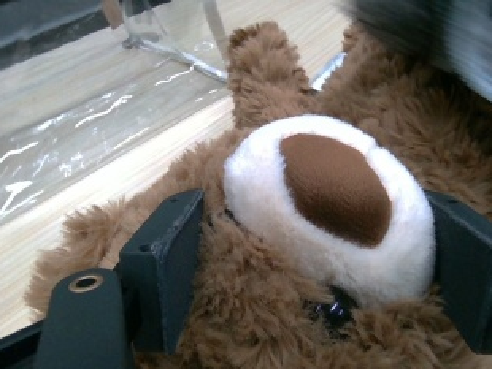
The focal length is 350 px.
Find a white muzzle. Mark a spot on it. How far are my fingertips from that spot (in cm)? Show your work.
Where the fingertips would meet: at (307, 213), depth ≈ 11.4 cm
White muzzle: at (338, 197), depth ≈ 8.6 cm
Ahead = object depth − fingertip depth = 8.6 − 11.4 = -2.8 cm
Right of the fingertips ≈ 0.6 cm
Down from the fingertips ≈ -0.6 cm
Total distance = √(ahead² + right² + down²) = √((-2.8)² + 0.6² + (-0.6)²) = 2.9 cm
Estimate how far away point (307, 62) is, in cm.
35.2
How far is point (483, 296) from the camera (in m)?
0.072
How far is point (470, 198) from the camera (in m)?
0.116
